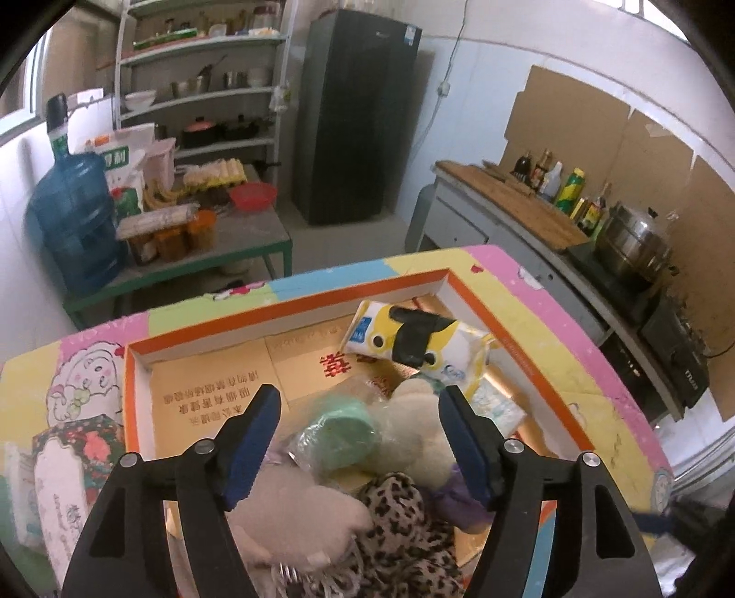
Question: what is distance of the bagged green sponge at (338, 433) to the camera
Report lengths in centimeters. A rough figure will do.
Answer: Approx. 12 cm.

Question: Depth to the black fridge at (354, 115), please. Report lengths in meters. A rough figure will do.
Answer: Approx. 1.38 m.

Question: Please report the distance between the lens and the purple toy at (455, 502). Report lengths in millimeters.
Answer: Approx. 119 mm.

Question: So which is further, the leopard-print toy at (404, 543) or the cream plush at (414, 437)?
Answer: The cream plush.

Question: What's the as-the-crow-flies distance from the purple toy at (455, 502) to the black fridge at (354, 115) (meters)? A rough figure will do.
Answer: Approx. 1.80 m.

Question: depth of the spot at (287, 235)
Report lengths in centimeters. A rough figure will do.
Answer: Approx. 83 cm.

